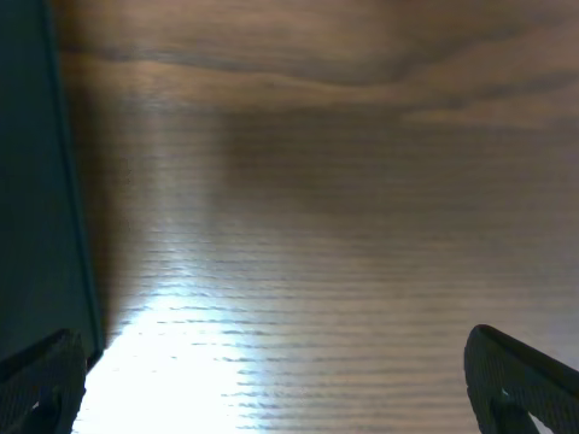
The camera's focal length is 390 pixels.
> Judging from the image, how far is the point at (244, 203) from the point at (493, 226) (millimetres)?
Approx. 107 mm.
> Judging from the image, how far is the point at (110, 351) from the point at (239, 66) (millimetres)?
Approx. 129 mm.
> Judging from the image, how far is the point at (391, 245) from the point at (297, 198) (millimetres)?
Approx. 45 mm.
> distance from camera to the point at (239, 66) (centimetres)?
Approx. 15.7 cm.
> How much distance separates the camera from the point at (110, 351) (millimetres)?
Approx. 160 mm.
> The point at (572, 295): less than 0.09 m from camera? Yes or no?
No.
